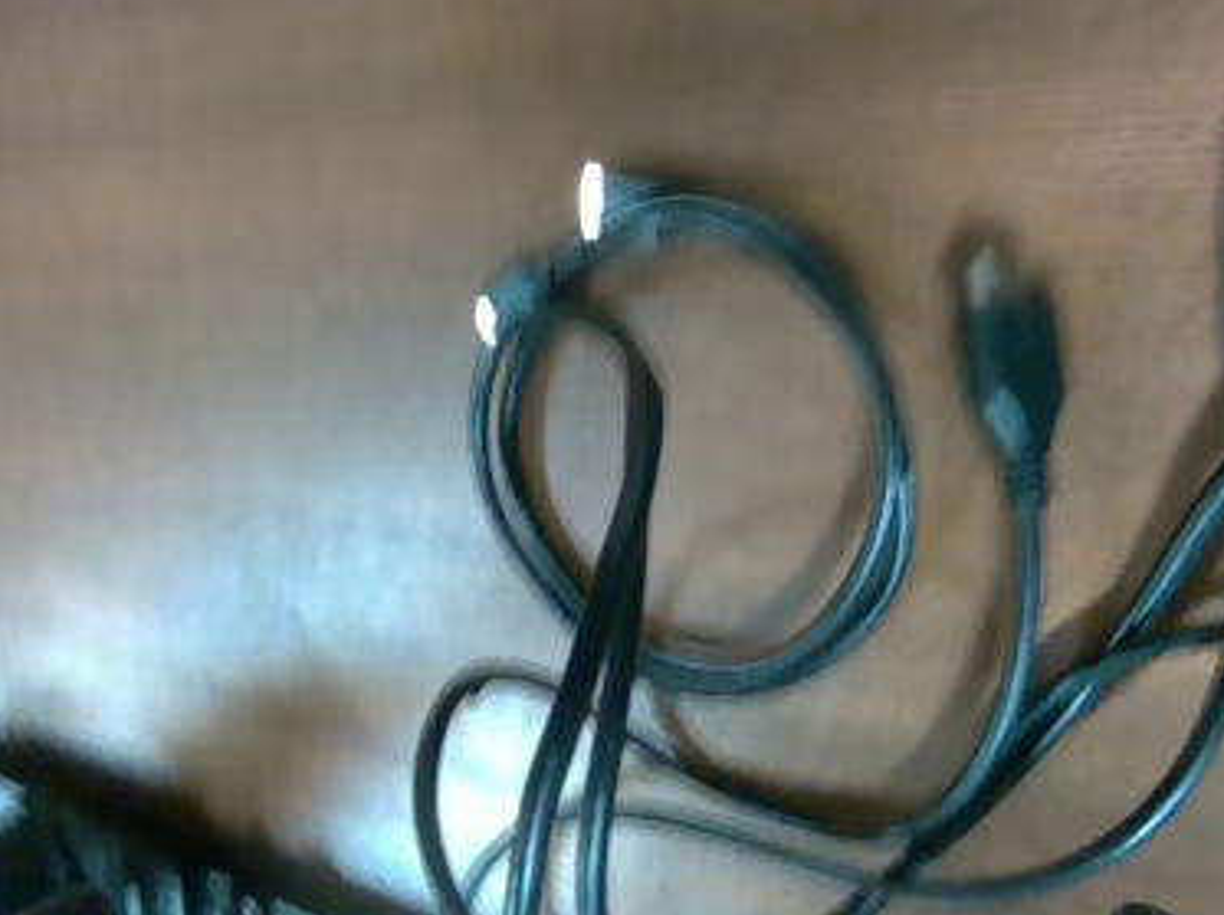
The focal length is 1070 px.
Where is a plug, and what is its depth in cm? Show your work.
Location: (1009, 316)
Edge pixels: (1012, 264), (1012, 490)
Size in the image = 490 - 264 = 226 px
Actual size ≈ 4.9 cm
Distance = focal length * actual size / size in the image = 1070 * 4.9 / 226 = 23.2 cm
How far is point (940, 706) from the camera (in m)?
0.26
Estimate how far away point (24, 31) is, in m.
0.42
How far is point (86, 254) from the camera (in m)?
0.43
